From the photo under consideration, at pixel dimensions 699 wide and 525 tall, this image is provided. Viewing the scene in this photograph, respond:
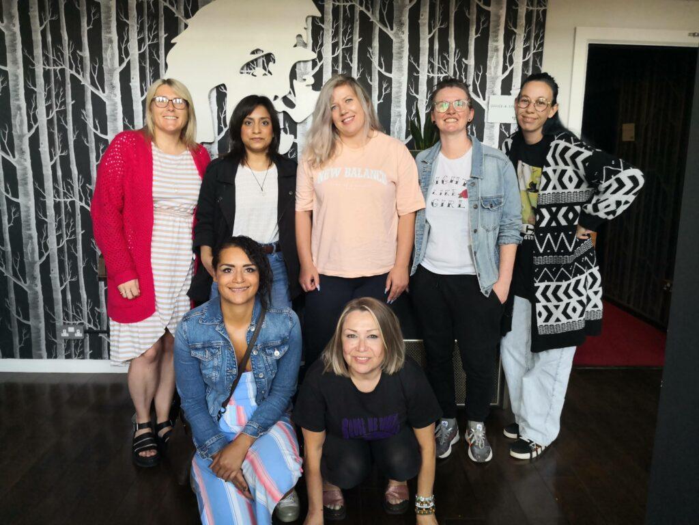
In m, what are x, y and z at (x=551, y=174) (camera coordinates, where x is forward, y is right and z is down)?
(2.29, 0.86, -0.37)

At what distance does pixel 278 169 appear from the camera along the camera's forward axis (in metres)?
2.42

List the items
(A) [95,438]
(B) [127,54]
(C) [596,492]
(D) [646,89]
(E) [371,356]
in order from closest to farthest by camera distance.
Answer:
(E) [371,356] < (C) [596,492] < (A) [95,438] < (B) [127,54] < (D) [646,89]

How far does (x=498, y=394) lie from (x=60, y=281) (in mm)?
2811

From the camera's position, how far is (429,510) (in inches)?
77.5

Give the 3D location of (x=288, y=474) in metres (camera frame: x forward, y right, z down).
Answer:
(1.93, -0.22, 0.75)

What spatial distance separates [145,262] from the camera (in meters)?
2.41

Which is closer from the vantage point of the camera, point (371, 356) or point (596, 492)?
point (371, 356)

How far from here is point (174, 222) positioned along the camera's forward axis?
2457mm

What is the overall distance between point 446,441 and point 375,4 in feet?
8.29

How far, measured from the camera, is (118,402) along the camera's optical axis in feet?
10.1

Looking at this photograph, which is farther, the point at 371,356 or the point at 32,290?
the point at 32,290

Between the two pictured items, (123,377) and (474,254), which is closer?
(474,254)

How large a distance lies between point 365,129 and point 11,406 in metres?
2.49

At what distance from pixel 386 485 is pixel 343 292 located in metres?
0.83

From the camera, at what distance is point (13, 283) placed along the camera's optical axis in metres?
3.49

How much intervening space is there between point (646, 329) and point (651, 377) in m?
1.06

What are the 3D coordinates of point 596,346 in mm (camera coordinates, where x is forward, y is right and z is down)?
(4055, 1853, 633)

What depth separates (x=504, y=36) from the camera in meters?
3.33

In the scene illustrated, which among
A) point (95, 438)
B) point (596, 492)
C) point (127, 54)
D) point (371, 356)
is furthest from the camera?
point (127, 54)

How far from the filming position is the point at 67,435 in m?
2.69

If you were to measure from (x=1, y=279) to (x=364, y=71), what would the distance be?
105 inches

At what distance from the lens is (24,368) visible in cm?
354
